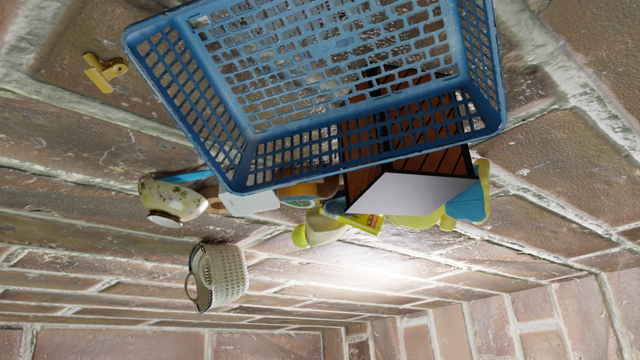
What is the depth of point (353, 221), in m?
1.04
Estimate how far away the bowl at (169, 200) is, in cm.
93.6
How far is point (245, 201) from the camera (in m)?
0.88
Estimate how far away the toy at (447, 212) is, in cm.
94.4
